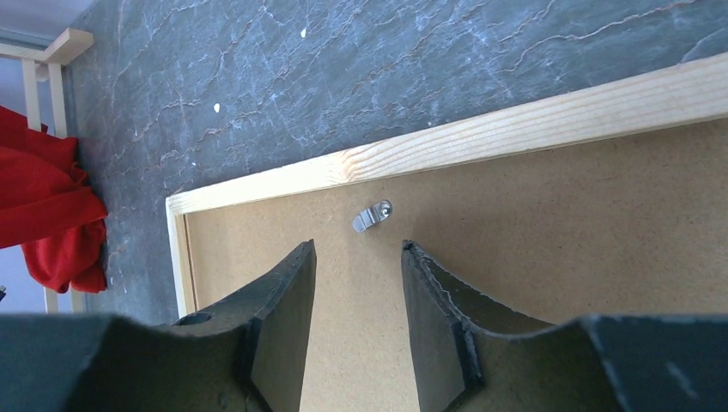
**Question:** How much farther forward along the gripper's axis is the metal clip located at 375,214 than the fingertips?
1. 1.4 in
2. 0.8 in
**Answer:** 2. 0.8 in

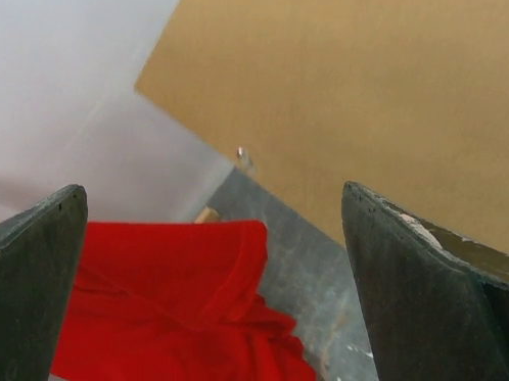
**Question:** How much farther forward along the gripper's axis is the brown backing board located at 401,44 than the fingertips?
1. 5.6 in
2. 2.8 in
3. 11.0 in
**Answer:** 1. 5.6 in

